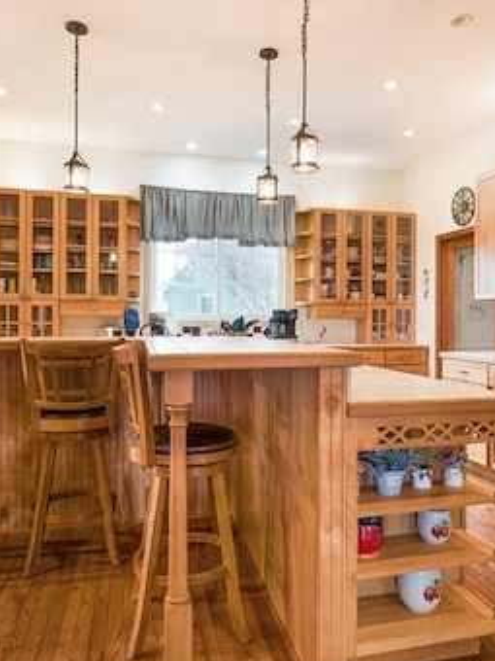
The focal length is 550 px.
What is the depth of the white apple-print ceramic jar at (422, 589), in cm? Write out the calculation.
Opposite edges: (397, 592), (442, 592)
True size ≈ 15.6 cm
Size in pixels = 442 − 397 = 45 px
Depth = focal length × true size ÷ size in pixels = 550 × 15.6 ÷ 45 = 190.7 cm
